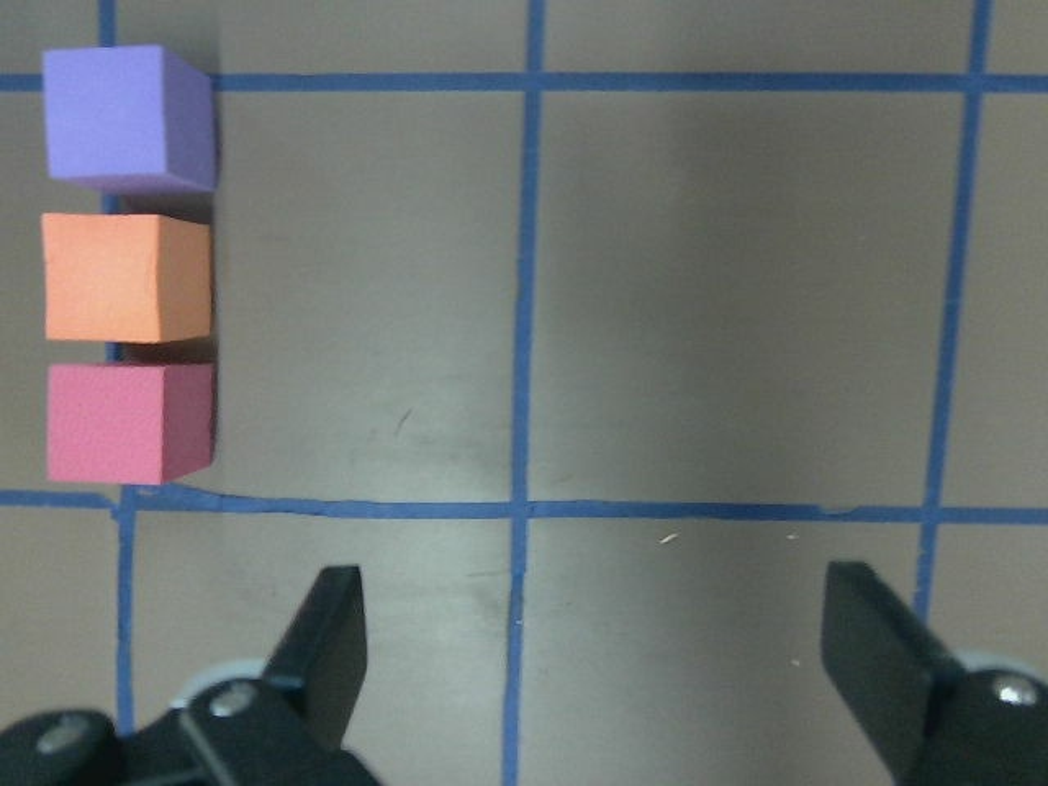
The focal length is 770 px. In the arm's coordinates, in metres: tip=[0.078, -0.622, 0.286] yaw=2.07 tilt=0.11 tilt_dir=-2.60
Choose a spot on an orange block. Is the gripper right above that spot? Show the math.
Orange block: at (128, 277)
Where the gripper would land: (572, 411)
Offset right in the picture ≈ -0.220 m
Offset up in the picture ≈ 0.078 m
Picture right, in the arm's axes = (cos(yaw), sin(yaw)) = (cos(2.07), sin(2.07)) = (-0.479, 0.878)
Picture up, in the arm's axes = (-sin(yaw), cos(yaw)) = (-0.878, -0.479)
Move = offset right * picture right + offset up * picture up = -0.220 * (-0.479, 0.878) + 0.078 * (-0.878, -0.479) = (0.037, -0.231) m
Target = tip + move = (0.078, -0.622) + (0.037, -0.231) = (0.115, -0.853) m
Length of the move = sqrt(0.037^2 + (-0.231)^2) = 0.234 m
Lined up (within 0.02 m)? 0.234 >= 0.02, so no
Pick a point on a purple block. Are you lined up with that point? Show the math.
Purple block: at (128, 110)
Where the gripper would land: (572, 411)
Offset right in the picture ≈ -0.211 m
Offset up in the picture ≈ 0.156 m
Picture right, in the arm's axes = (cos(yaw), sin(yaw)) = (cos(2.07), sin(2.07)) = (-0.479, 0.878)
Picture up, in the arm's axes = (-sin(yaw), cos(yaw)) = (-0.878, -0.479)
Move = offset right * picture right + offset up * picture up = -0.211 * (-0.479, 0.878) + 0.156 * (-0.878, -0.479) = (-0.036, -0.260) m
Target = tip + move = (0.078, -0.622) + (-0.036, -0.260) = (0.042, -0.882) m
Length of the move = sqrt((-0.036)^2 + (-0.260)^2) = 0.262 m
Lined up (within 0.02 m)? 0.262 >= 0.02, so no
